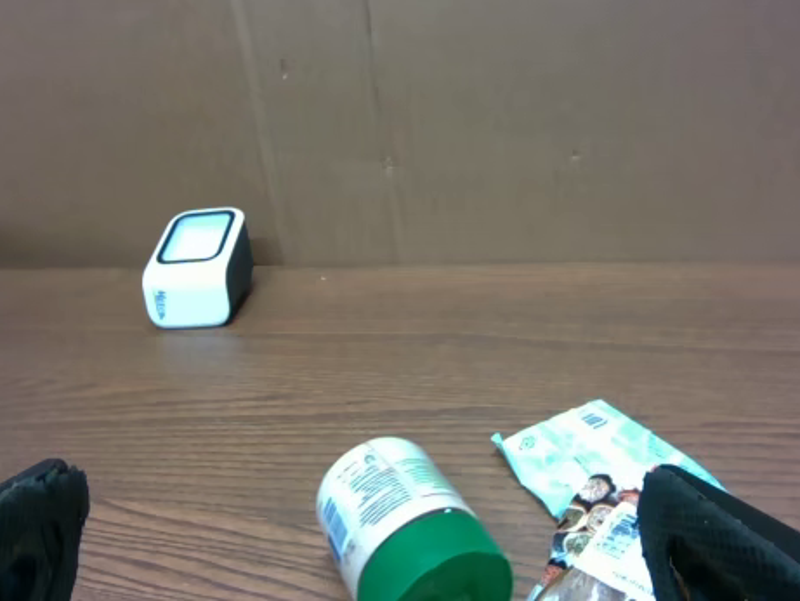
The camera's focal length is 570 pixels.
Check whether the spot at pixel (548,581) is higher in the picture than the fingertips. No.
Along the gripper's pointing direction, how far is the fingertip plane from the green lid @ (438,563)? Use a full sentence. Depth-wise, along the approach, the green lid @ (438,563) lies in front of the fingers by 82 mm.
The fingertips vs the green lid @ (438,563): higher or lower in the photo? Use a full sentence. In the photo, the fingertips appear higher than the green lid @ (438,563).
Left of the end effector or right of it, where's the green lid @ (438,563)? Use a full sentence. Relative to the gripper, the green lid @ (438,563) is on the right.
